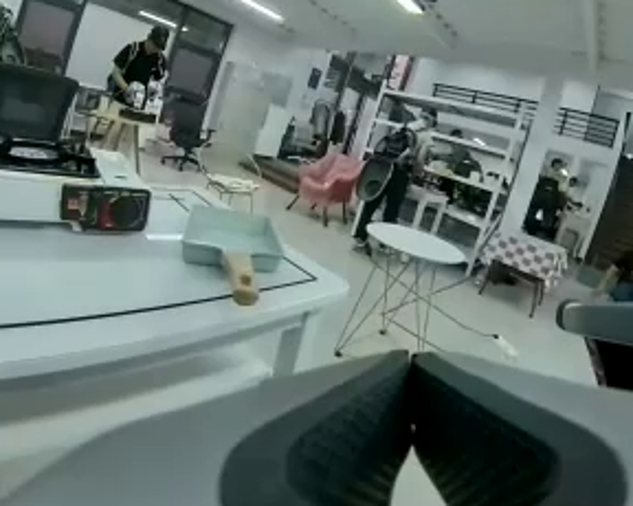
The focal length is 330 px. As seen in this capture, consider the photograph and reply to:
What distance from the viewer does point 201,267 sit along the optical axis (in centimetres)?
51.4

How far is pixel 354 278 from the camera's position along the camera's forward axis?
2635 mm

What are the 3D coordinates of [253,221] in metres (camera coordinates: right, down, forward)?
(-0.132, -0.065, 0.712)

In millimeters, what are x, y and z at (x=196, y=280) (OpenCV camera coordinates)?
(-166, 40, 475)

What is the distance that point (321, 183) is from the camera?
152.62 inches

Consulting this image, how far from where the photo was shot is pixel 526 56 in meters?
2.909

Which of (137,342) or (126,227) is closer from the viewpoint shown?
(137,342)

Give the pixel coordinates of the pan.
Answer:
(231, 249)

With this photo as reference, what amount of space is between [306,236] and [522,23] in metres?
3.202

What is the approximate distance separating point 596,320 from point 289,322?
41.8cm

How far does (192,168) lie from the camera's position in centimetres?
471.3

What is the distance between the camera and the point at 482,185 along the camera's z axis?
307.9cm

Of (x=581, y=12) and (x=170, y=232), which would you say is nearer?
(x=170, y=232)

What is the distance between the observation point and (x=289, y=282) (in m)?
0.541

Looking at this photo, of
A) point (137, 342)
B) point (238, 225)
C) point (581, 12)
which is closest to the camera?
point (137, 342)

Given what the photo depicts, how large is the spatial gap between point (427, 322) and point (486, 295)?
99.5 cm

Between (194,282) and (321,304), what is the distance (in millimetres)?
189

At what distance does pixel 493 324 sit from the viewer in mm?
2294
